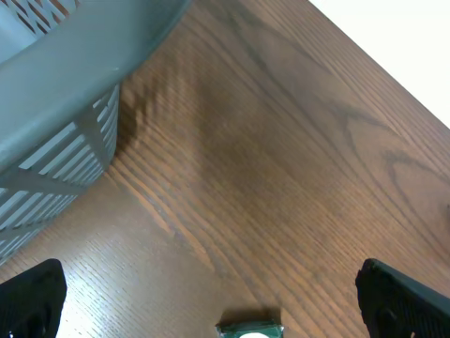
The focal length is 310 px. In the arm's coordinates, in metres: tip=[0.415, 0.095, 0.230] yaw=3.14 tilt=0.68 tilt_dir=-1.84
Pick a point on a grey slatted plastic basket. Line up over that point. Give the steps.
Grey slatted plastic basket: pixel (13, 88)
Spot straight below the gripper: (160, 243)
Offset right in the image ~ -0.056 m
Offset up in the image ~ 0.051 m
Image right, in the arm's axes = (cos(yaw), sin(yaw)) = (cos(3.14), sin(3.14)) = (-1.000, 0.002)
Image up, in the arm's axes = (-sin(yaw), cos(yaw)) = (-0.002, -1.000)
Move = offset right * image right + offset up * image up = -0.056 * (-1.000, 0.002) + 0.051 * (-0.002, -1.000) = (0.056, -0.051) m
New position = tip + move = (0.415, 0.095) + (0.056, -0.051) = (0.471, 0.044) m
Length of the move = sqrt(0.056**2 + (-0.051)**2) = 0.076 m
Lined up to begin with (within 0.02 m)? 0.076 >= 0.02, so no
